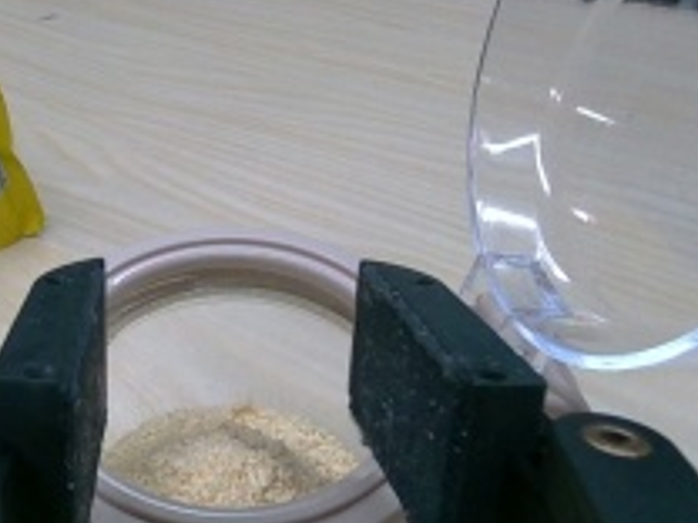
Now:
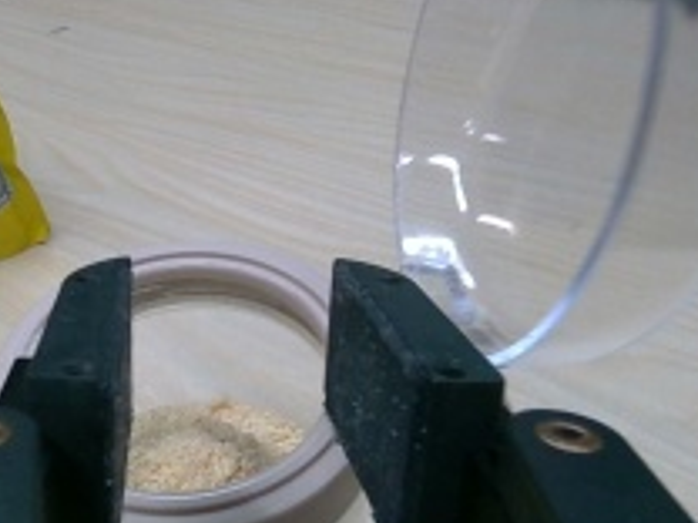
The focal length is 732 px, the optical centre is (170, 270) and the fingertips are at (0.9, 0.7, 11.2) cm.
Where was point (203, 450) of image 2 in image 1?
[235, 459]
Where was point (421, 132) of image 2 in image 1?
[497, 112]
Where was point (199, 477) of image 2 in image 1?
[234, 488]
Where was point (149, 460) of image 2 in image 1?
[177, 470]
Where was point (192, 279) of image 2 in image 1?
[223, 270]
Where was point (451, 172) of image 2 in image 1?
[533, 162]
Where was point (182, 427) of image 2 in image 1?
[207, 432]
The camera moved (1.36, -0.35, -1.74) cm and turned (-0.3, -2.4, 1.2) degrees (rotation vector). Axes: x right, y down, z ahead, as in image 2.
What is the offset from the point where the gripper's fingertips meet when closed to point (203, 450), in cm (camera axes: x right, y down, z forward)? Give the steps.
Match in image 1: (235, 459)
Lens distortion: small
Corrected for the turn = (235, 459) rotated by (0.3, 2.4, -1.2) degrees = (270, 454)
Disparity in x = 270 - 203 = 67 px
Pixels from centre = 270 - 170 = 100 px
Depth = (focal length × move right - pixels from centre × move ahead) / disparity = (732 × 1.36 - 100 × (-1.74)) / 67 = (995.52 - (-174)) / 67 = 1169.52 / 67 = 17.5 cm
Right of the camera = (x - centre x) × depth / focal length = (203 - 170) × 17.5 / 732 = 0.8 cm
Down from the camera = (y - centre y) × depth / focal length = (450 - 270) × 17.5 / 732 = 4.3 cm
Offset = (right, down, depth) - fingertips = (0.8, 4.3, 17.5) - (0.9, 0.7, 11.2) = (-0.1, 3.6, 6.3) cm
Between the fingers? no
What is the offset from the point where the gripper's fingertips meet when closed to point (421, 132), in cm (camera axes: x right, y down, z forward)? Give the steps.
Match in image 1: (497, 112)
Lens distortion: small
Corrected for the turn = (497, 112) rotated by (0.3, 2.4, -1.2) degrees = (531, 98)
Disparity in x = 531 - 421 = 110 px
Pixels from centre = 531 - 170 = 361 px
Depth = (focal length × move right - pixels from centre × move ahead) / disparity = (732 × 1.36 - 361 × (-1.74)) / 110 = (995.52 - (-628.14)) / 110 = 1623.66 / 110 = 14.8 cm
Right of the camera = (x - centre x) × depth / focal length = (421 - 170) × 14.8 / 732 = 5.1 cm
Down from the camera = (y - centre y) × depth / focal length = (132 - 270) × 14.8 / 732 = -2.8 cm
Offset = (right, down, depth) - fingertips = (5.1, -2.8, 14.8) - (0.9, 0.7, 11.2) = (4.2, -3.5, 3.6) cm
Between the fingers? no
